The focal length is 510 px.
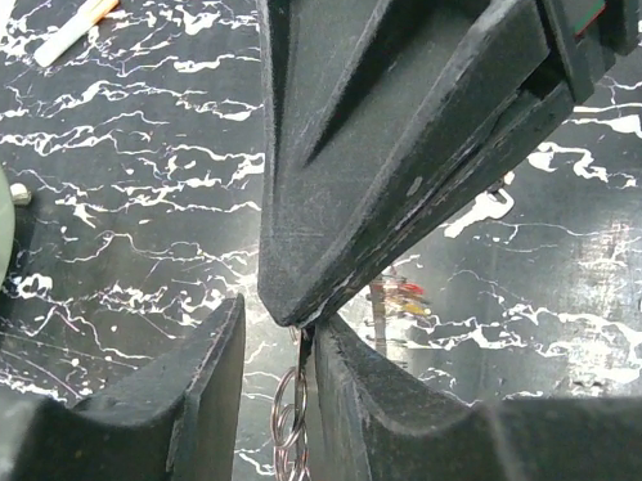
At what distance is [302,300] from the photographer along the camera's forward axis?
112 millimetres

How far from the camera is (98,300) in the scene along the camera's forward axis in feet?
1.48

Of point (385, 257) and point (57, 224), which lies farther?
point (57, 224)

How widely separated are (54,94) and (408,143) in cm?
57.3

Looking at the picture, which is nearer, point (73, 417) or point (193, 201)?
point (73, 417)

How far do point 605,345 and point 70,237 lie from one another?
46.3 cm

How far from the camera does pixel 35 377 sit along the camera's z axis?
44.5cm

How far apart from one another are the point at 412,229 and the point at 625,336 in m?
0.29

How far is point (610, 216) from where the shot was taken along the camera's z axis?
365 mm

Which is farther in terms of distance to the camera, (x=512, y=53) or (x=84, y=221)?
(x=84, y=221)

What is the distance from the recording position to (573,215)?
0.37m

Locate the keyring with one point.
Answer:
[296, 453]

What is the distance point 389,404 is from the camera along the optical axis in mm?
76

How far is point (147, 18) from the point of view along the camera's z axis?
0.54m

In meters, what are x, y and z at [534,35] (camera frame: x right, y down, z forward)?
(0.035, -0.034, 0.086)

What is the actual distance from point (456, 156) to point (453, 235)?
11.57 inches

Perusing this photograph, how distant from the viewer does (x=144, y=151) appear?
0.49m

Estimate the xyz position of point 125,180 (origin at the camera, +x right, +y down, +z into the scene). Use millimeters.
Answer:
(-193, -59, 484)
